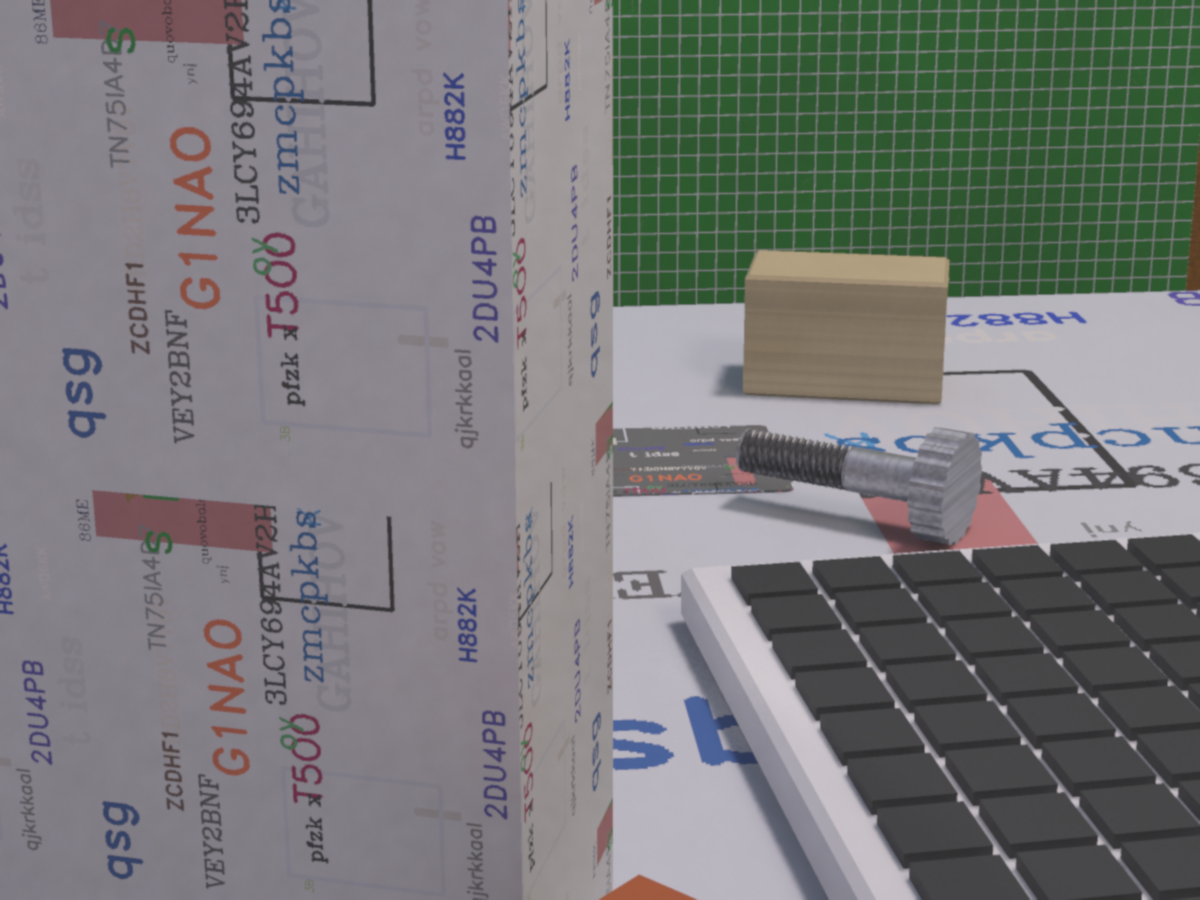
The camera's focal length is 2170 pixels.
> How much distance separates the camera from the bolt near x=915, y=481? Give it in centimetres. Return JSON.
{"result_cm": 53.7}
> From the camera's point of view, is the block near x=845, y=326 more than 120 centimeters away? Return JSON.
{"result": false}
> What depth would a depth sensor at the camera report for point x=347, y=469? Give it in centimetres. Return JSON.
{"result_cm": 30.3}
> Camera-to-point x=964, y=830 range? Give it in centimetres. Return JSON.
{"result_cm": 37.9}
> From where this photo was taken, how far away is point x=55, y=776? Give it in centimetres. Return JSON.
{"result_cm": 33.3}
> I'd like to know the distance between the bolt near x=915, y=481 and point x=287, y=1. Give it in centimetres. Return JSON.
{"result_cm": 28.8}
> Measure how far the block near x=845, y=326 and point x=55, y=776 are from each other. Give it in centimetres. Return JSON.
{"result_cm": 36.5}
